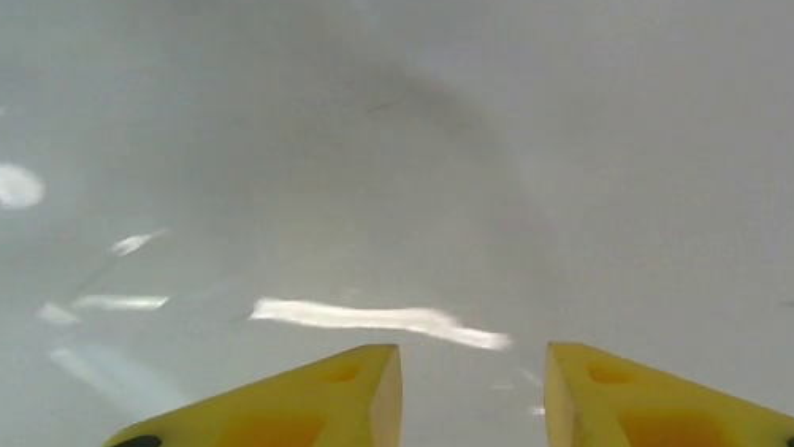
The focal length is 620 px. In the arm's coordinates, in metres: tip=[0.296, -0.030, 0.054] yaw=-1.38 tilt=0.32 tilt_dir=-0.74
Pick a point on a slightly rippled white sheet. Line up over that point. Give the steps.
Slightly rippled white sheet: pixel (457, 48)
Where the gripper would land: (424, 266)
Error right in the picture ≈ 0.007 m
Error up in the picture ≈ 0.046 m
Picture right, in the arm's axes = (cos(yaw), sin(yaw)) = (cos(-1.38), sin(-1.38)) = (0.190, -0.982)
Picture up, in the arm's axes = (-sin(yaw), cos(yaw)) = (0.982, 0.190)
Move = error right * picture right + error up * picture up = 0.007 * (0.190, -0.982) + 0.046 * (0.982, 0.190) = (0.047, 0.002) m
New position = tip + move = (0.296, -0.030) + (0.047, 0.002) = (0.343, -0.028) m
Length of the move = sqrt(0.047^2 + 0.002^2) = 0.047 m
Already lined up (within 0.02 m)? 0.047 >= 0.02, so no
